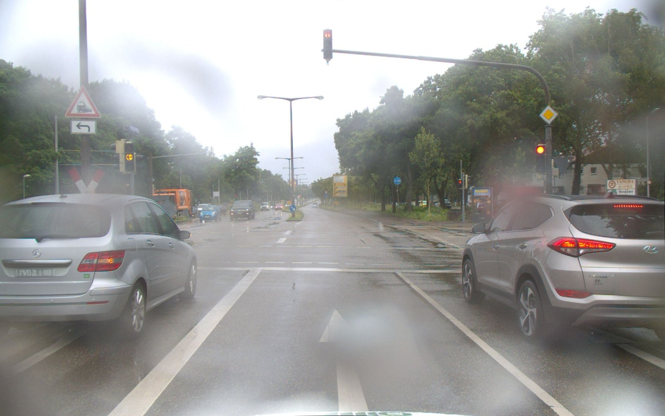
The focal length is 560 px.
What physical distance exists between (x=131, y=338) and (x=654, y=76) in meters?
54.5

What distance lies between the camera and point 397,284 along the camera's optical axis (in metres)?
11.1

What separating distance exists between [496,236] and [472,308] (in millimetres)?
1247

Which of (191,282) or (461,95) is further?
(461,95)

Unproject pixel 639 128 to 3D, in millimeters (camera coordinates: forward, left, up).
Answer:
(54608, -29453, 7113)

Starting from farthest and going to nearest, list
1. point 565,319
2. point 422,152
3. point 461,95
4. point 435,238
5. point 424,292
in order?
point 461,95
point 422,152
point 435,238
point 424,292
point 565,319

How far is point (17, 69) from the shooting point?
42.6 feet

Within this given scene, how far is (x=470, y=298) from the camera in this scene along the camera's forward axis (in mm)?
9000

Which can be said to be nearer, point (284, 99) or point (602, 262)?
point (602, 262)

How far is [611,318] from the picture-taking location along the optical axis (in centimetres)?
555

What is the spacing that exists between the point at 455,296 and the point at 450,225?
2873 centimetres

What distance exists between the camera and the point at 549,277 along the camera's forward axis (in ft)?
19.1

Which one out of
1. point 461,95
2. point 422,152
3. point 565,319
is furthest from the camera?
point 461,95

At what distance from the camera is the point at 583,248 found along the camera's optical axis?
218 inches

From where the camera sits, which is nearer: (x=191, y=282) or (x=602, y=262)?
(x=602, y=262)

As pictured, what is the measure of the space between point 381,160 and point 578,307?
49.0 metres

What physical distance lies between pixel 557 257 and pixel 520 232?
140 centimetres

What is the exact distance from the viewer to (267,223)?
47.1 metres

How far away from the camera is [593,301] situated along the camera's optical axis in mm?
5591

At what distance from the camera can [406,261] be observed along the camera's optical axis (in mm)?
15801

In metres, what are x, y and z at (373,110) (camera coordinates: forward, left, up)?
(63.79, -4.06, 10.21)

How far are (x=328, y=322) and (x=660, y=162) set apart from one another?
147ft

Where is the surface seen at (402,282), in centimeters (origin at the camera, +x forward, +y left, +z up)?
(1112, -129, -146)
